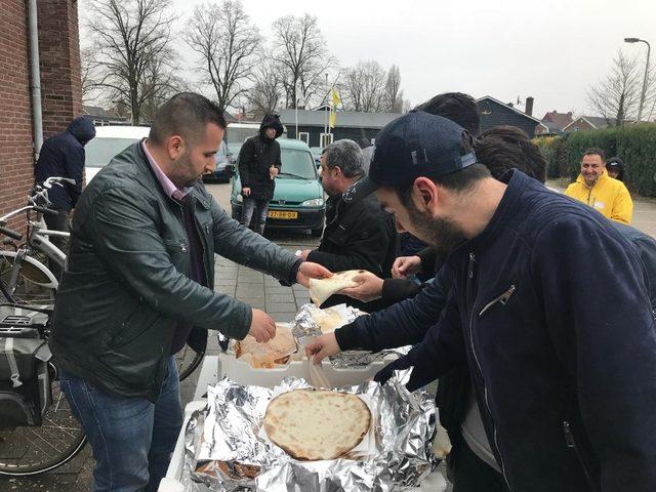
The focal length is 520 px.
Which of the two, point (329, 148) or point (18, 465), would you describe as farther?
point (329, 148)

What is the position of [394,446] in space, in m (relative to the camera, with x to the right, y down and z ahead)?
(0.19, 0.58, 1.51)

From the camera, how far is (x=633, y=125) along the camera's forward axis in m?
23.6

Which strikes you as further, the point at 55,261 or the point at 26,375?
the point at 55,261

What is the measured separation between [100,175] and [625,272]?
1.61 metres

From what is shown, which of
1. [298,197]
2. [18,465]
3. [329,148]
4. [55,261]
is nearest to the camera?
[18,465]

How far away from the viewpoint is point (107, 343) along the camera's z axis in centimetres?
185

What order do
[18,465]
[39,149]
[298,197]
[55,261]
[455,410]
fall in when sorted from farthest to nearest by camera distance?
[298,197] → [39,149] → [55,261] → [18,465] → [455,410]

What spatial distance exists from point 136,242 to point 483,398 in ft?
3.89

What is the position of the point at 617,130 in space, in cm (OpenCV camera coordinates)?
(1354, -539, 2428)

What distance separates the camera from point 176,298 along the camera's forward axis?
178cm

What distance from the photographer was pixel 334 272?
308 centimetres

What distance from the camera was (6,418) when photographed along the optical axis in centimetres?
251

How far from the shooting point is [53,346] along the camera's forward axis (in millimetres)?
1969

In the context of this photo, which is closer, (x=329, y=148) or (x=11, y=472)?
(x=11, y=472)

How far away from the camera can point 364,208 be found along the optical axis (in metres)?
3.15

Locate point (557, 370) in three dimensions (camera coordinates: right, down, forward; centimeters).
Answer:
(52, 28, 117)

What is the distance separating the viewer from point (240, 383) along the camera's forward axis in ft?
6.63

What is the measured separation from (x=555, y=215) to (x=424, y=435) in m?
0.76

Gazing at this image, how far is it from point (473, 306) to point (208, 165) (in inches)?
46.5

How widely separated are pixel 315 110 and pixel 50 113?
4767cm

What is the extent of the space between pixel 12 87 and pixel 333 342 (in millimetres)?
7224

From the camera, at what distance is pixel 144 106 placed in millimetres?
38938
